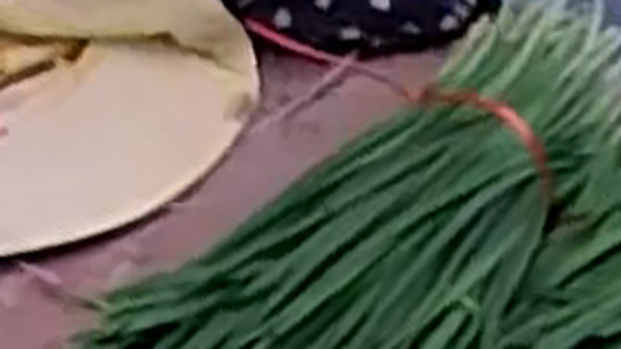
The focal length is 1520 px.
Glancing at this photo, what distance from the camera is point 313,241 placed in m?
0.718

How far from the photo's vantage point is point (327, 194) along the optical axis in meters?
0.738

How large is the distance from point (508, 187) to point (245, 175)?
153mm

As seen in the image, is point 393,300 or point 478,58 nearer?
point 393,300

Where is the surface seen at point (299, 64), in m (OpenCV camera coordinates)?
(-0.006, -0.062, 0.860)

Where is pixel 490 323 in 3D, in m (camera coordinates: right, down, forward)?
(0.084, 0.070, 0.712)

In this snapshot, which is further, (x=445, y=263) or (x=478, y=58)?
(x=478, y=58)

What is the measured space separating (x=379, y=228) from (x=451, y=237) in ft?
0.126

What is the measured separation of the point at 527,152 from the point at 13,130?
27.6cm

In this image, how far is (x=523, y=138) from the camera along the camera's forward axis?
760mm

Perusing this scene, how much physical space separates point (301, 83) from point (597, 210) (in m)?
0.186

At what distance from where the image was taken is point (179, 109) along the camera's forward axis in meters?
0.848

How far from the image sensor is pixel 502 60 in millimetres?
838

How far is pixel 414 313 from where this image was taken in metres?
0.703

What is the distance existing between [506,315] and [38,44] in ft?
1.016

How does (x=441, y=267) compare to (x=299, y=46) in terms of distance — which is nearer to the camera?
(x=441, y=267)

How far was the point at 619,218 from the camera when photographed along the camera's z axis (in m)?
0.733

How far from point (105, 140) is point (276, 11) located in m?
0.134

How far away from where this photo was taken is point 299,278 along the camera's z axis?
27.79 inches

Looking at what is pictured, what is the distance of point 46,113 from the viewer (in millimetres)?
827

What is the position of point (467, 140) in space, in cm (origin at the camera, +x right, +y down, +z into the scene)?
(7.8, -1.7, 76.2)
